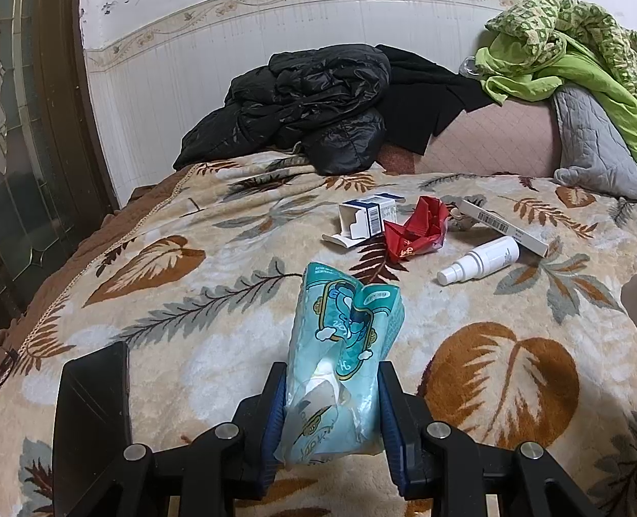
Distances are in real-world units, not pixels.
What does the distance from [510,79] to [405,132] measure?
363mm

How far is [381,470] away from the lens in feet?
0.433

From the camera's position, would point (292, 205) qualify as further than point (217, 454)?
Yes

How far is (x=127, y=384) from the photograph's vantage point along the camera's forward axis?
0.194m

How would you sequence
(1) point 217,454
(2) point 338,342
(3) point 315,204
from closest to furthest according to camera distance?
(1) point 217,454
(2) point 338,342
(3) point 315,204

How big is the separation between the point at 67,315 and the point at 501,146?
862mm

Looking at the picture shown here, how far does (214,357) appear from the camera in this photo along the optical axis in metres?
0.218

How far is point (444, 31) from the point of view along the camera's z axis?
72.4 centimetres

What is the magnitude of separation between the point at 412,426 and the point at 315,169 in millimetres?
576

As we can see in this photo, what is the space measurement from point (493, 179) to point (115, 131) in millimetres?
1169

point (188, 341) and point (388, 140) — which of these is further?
point (388, 140)

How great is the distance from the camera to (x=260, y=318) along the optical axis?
0.252 m

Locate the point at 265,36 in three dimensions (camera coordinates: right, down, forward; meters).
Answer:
(-0.166, -0.675, 0.766)

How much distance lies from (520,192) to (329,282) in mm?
523

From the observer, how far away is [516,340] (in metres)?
0.200

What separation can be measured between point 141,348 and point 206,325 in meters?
0.065

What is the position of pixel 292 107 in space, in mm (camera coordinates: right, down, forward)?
(-57, -320, 608)

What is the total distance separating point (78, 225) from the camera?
778mm

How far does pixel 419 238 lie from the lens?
1.044ft

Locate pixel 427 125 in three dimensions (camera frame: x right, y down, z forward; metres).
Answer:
(0.235, -0.299, 0.620)

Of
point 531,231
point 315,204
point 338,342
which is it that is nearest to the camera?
point 338,342

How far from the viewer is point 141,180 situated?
1.003m

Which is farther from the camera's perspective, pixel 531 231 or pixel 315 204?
pixel 315 204
